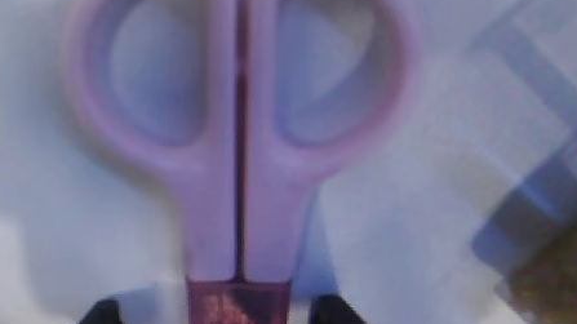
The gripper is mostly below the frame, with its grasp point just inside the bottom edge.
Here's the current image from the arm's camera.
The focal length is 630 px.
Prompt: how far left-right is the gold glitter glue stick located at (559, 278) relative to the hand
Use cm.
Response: Something like 5.6 cm right.

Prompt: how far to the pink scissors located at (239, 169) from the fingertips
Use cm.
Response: The pink scissors located at (239, 169) is 3.3 cm away.

